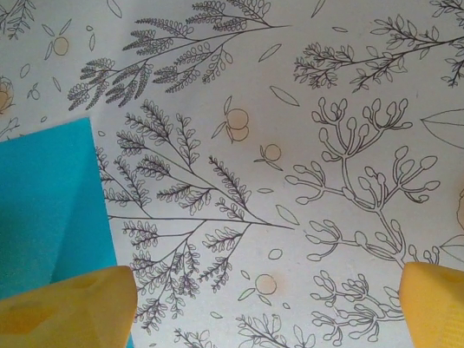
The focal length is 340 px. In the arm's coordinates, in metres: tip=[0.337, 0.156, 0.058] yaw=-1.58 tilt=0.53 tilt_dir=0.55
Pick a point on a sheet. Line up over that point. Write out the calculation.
Sheet: pixel (36, 206)
Going straight down, the gripper lands at: (300, 241)
Gap right in the image ≈ -0.137 m
Gap up in the image ≈ 0.010 m
Image right, in the arm's axes = (cos(yaw), sin(yaw)) = (cos(-1.58), sin(-1.58)) = (-0.009, -1.000)
Image up, in the arm's axes = (-sin(yaw), cos(yaw)) = (1.000, -0.009)
Move = gap right × image right + gap up × image up = -0.137 × (-0.009, -1.000) + 0.010 × (1.000, -0.009) = (0.011, 0.137) m
New position = tip + move = (0.337, 0.156) + (0.011, 0.137) = (0.348, 0.293) m
Length of the move = √(0.011² + 0.137²) = 0.137 m
Already lined up (within 0.02 m)? 0.137 ≥ 0.02, so no
